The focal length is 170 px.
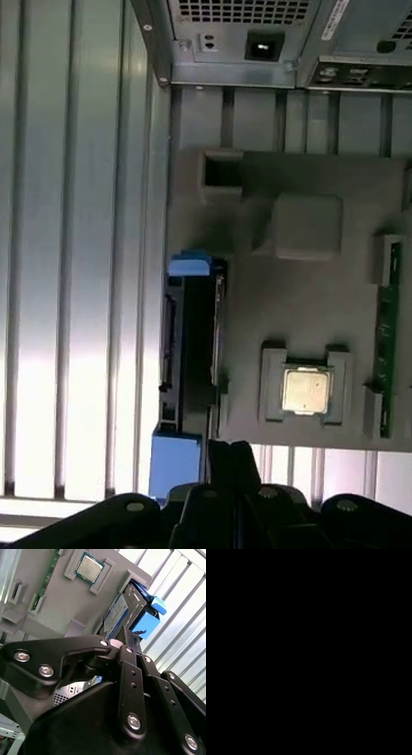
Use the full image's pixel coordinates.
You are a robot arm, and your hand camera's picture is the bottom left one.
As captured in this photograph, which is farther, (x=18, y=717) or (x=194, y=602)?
(x=194, y=602)

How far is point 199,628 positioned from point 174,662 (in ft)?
0.312

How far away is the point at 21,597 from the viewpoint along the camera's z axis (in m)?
0.309

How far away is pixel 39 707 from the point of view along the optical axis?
70 millimetres

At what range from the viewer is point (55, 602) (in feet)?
1.045

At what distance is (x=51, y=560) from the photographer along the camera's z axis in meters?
0.260

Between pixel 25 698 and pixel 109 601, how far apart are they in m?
0.272

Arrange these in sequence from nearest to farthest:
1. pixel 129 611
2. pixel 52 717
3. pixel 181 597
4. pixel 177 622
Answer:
pixel 52 717 → pixel 129 611 → pixel 181 597 → pixel 177 622

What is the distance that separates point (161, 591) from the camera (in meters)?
0.311

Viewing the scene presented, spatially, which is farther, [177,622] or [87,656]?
[177,622]

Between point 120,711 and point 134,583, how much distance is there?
0.232 meters

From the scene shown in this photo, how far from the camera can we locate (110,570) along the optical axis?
0.277 meters

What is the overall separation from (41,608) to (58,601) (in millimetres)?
35

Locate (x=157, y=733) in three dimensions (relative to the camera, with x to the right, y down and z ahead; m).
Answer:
(0.024, 0.035, 0.071)

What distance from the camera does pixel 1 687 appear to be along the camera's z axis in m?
0.077

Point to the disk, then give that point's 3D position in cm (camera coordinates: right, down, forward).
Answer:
(126,613), at (2.8, -4.7, 20.6)

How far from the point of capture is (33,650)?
8.1 cm

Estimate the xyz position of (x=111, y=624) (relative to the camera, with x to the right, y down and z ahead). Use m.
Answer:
(0.012, -0.040, 0.247)
